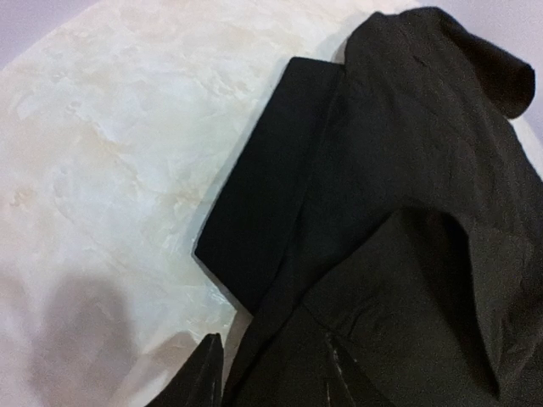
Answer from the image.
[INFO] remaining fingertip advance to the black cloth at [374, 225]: 3 inches
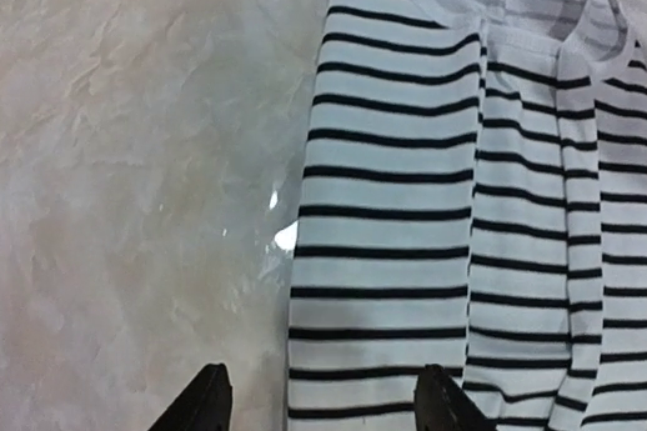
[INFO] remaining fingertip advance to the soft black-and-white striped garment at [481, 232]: 4 inches
